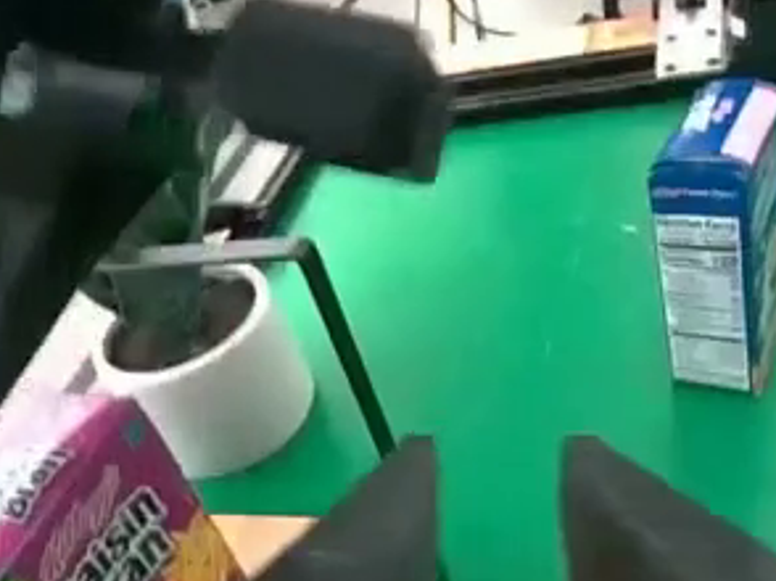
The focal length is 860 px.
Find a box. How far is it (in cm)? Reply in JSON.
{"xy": [716, 178], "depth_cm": 33.5}
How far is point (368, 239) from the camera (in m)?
0.596
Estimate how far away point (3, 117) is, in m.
0.175
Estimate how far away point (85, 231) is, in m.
0.193
